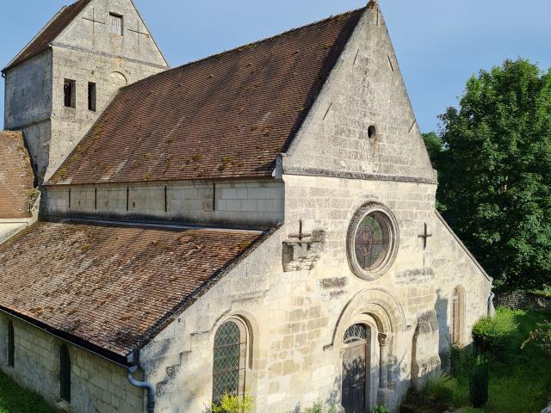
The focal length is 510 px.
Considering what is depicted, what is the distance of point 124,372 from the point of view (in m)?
10.3

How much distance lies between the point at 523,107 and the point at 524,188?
13.7 feet

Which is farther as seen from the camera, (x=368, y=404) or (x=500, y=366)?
(x=500, y=366)

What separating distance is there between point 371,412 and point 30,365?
962 centimetres

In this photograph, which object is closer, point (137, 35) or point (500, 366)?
point (500, 366)

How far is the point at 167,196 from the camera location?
15430mm

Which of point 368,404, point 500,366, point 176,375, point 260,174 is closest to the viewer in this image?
point 176,375

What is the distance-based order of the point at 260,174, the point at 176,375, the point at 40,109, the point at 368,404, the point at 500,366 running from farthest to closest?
the point at 40,109
the point at 500,366
the point at 368,404
the point at 260,174
the point at 176,375

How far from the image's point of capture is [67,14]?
2405 centimetres

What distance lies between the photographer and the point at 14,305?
46.5 ft

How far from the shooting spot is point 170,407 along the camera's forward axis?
996 cm

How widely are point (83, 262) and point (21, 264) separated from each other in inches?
133

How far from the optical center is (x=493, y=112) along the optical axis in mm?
24297

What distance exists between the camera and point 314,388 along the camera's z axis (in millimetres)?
12766

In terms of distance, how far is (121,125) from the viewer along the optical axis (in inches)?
800

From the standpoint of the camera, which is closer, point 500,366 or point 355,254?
point 355,254

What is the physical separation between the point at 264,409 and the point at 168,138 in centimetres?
910

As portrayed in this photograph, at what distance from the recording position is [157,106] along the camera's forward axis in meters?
19.4

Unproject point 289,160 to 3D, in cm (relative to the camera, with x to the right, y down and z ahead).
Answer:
(34, -110, 1224)

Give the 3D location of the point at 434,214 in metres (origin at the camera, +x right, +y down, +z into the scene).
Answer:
(5.15, 0.27, 16.64)

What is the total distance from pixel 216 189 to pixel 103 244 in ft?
14.5

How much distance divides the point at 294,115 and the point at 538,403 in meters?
10.8

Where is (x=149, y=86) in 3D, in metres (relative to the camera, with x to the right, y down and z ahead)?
(-5.23, -4.98, 21.28)
